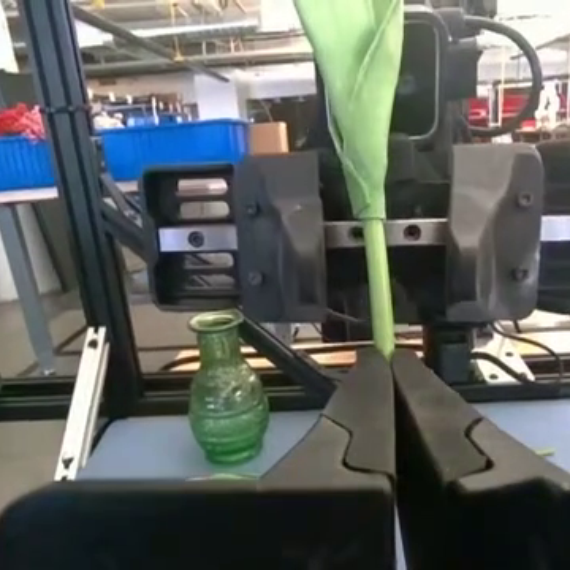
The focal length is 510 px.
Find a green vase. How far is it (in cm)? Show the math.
Pixel: (228, 404)
Endpoints: (192, 387), (262, 387)
Apparent span = 262 − 192 = 70 px
Real span ≈ 6.2 cm
Distance = focal length × real span / apparent span = 510 × 6.2 / 70 = 45.2 cm
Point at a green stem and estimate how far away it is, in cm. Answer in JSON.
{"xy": [376, 252], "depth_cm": 11.8}
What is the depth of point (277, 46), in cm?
458.0
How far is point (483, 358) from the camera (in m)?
0.570
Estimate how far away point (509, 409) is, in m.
0.517
